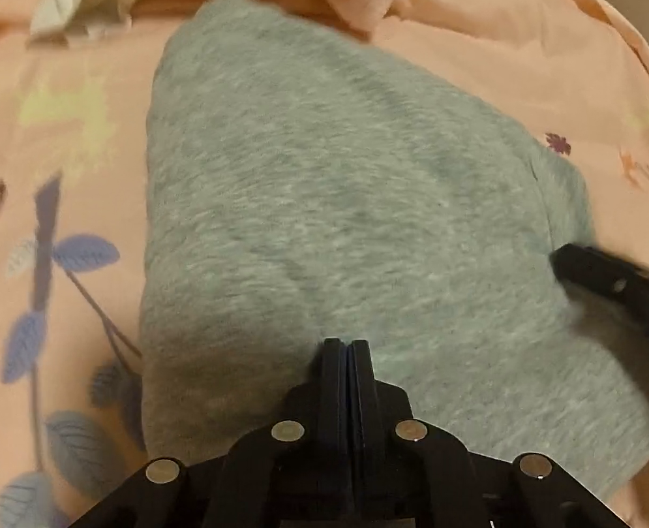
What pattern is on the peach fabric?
Printed leaves and stems
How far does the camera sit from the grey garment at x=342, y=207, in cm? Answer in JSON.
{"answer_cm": 12.9}
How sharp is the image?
The image is somewhat soft, with fine detail slightly blurred.
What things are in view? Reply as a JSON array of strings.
["folded grey-green fabric", "peach fabric with leaf print", "black gripper", "black object at right edge"]
